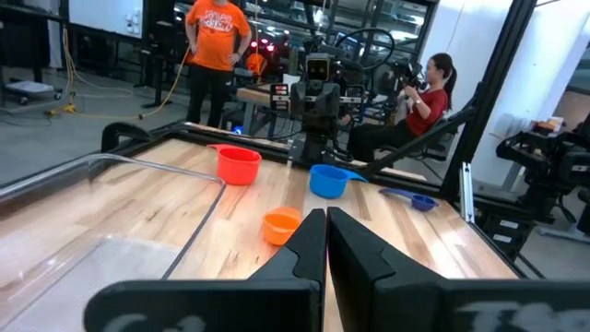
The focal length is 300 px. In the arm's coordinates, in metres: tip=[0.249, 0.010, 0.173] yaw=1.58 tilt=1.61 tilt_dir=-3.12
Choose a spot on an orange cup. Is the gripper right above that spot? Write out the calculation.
Orange cup: pixel (283, 219)
Where the gripper would land: below the image
Error right in the image: about 0.001 m
Error up in the image: about 0.313 m
Image right, in the arm's axes = (cos(yaw), sin(yaw)) = (cos(1.58), sin(1.58)) = (-0.009, 1.000)
Image up, in the arm's axes = (-sin(yaw), cos(yaw)) = (-1.000, -0.009)
Move = error right * image right + error up * image up = 0.001 * (-0.009, 1.000) + 0.313 * (-1.000, -0.009) = (-0.313, -0.002) m
Goal = tip + move = (0.249, 0.010) + (-0.313, -0.002) = (-0.064, 0.008) m
Distance to move = sqrt((-0.313)^2 + (-0.002)^2) = 0.313 m
Lined up (within 0.02 m)? 0.313 >= 0.02, so no
